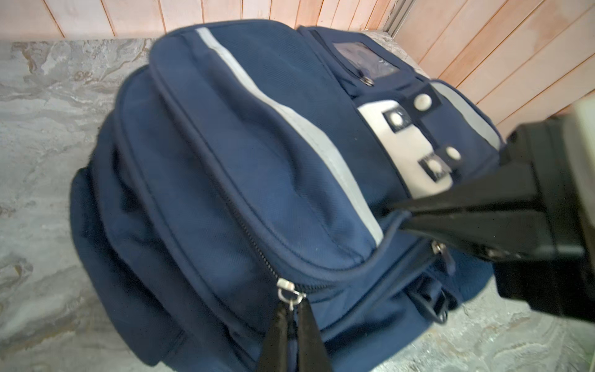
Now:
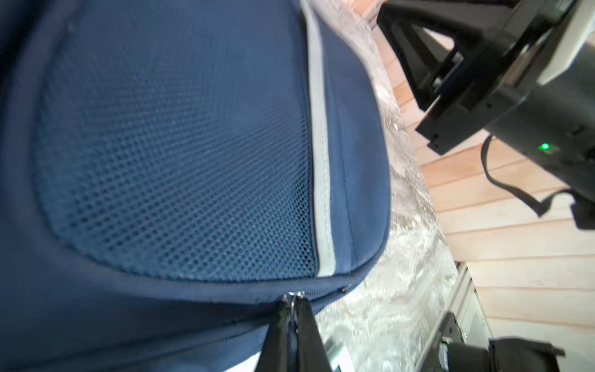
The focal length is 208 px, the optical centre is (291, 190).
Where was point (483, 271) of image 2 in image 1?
out of view
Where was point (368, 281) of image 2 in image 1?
[469, 309]
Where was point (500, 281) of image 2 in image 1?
out of view
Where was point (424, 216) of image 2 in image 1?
hidden
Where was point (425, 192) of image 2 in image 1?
hidden
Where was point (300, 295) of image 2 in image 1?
moved
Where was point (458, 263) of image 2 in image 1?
out of view
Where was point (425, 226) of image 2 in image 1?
hidden
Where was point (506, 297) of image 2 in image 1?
out of view
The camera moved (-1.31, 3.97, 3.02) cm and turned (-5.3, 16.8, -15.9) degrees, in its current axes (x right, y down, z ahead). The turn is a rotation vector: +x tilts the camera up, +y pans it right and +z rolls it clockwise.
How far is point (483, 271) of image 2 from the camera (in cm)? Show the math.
Match in image 1: out of view, so can't triangulate
Depth ≈ 57.3 cm
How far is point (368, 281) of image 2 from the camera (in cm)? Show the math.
Match in image 1: (469, 309)
Lens distortion: small, but non-square pixels can throw off triangulation
Depth ≈ 30.7 cm
